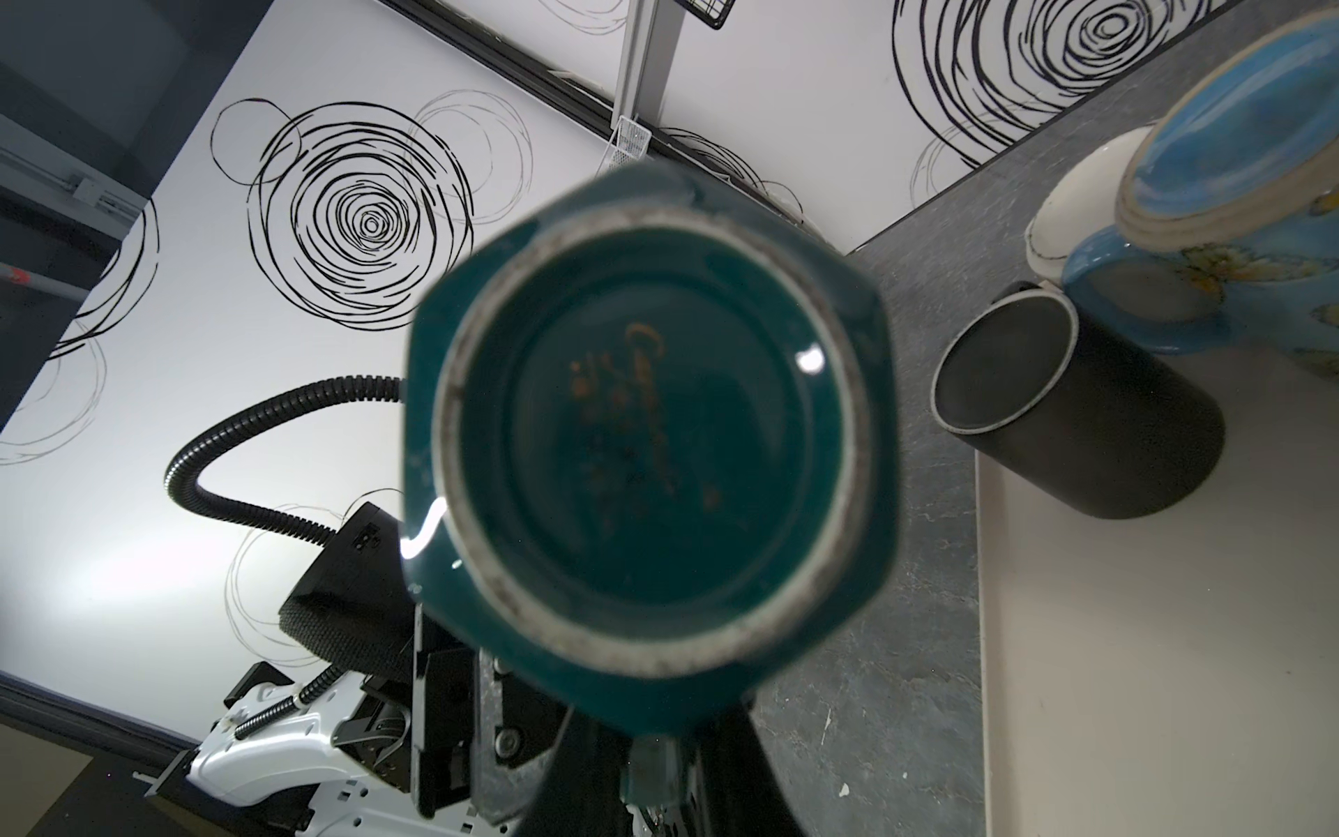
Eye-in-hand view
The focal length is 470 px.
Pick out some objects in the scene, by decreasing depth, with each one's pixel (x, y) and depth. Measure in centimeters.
white bowl: [1082, 204]; 25.5 cm
black mug: [1063, 402]; 21.1 cm

